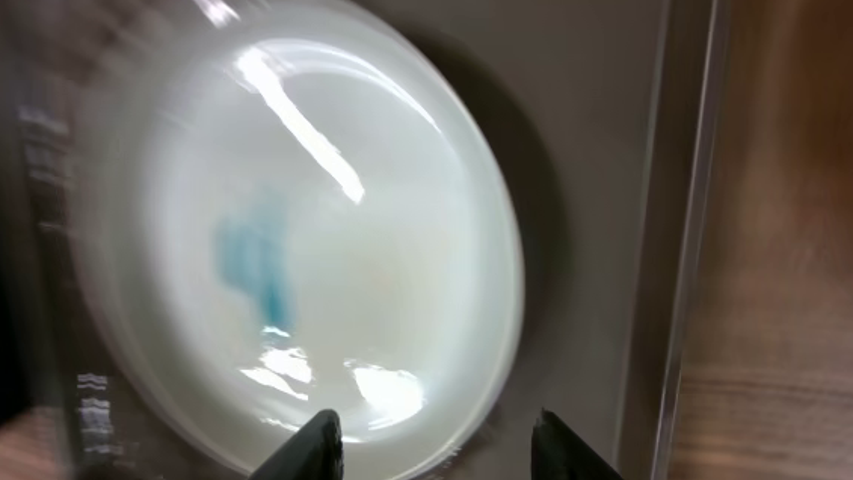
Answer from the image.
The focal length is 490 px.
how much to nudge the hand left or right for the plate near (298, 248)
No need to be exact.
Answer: left: 2 inches
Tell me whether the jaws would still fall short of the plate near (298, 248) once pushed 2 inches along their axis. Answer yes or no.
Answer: yes
